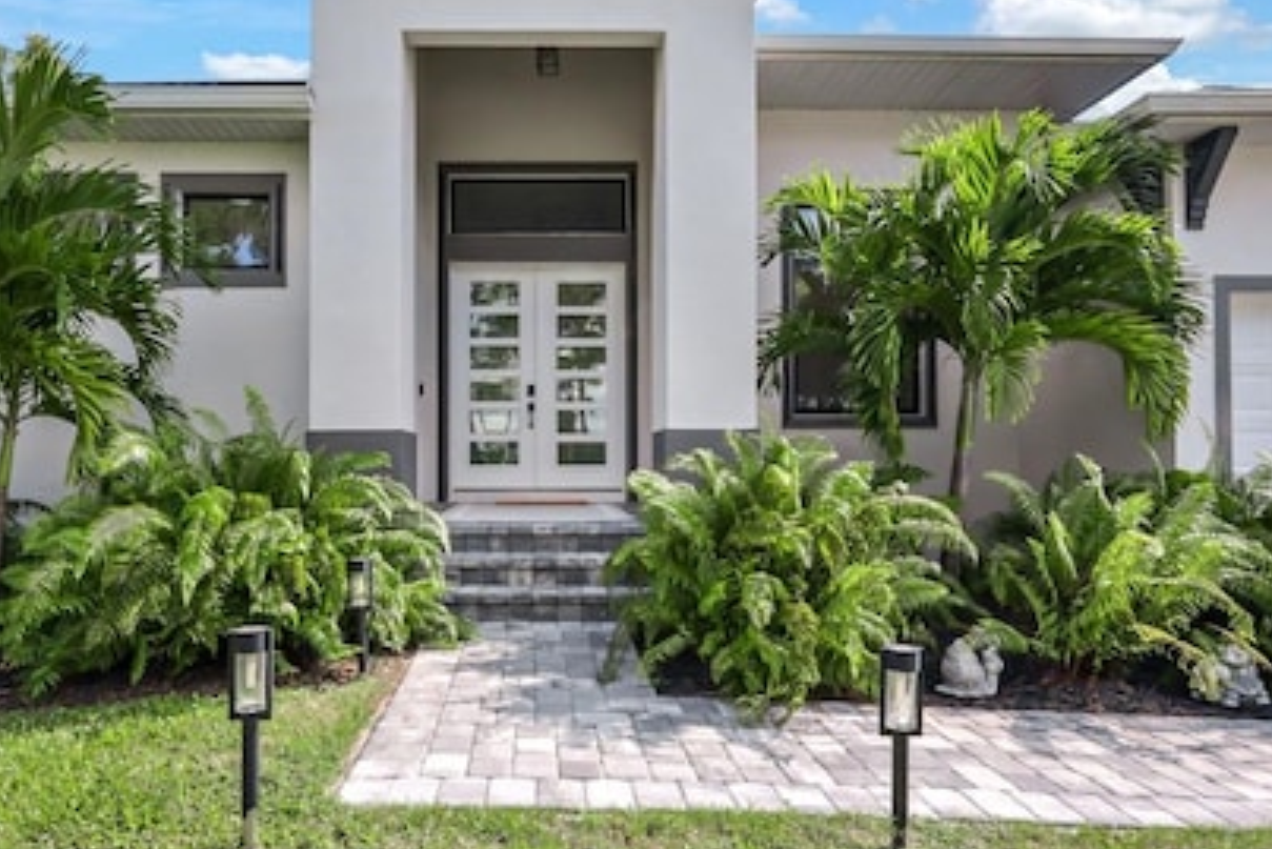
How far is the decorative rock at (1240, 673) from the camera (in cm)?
455.5
